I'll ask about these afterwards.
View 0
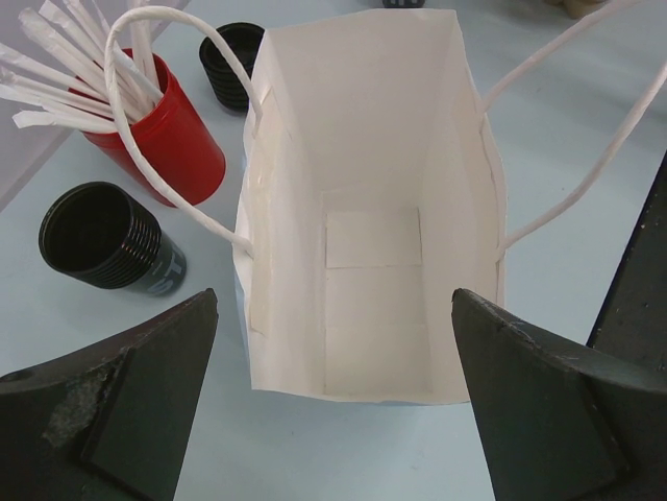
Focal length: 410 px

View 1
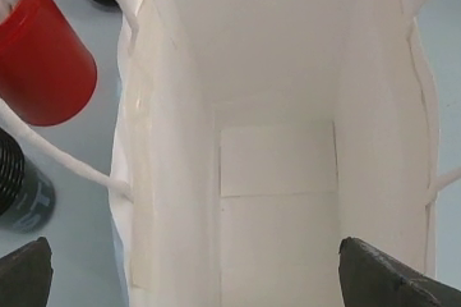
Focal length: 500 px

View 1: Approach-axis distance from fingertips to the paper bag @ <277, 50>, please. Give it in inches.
Approximately 9.0 inches

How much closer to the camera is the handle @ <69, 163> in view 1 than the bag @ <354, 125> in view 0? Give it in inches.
6.2 inches

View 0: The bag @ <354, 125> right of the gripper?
Yes

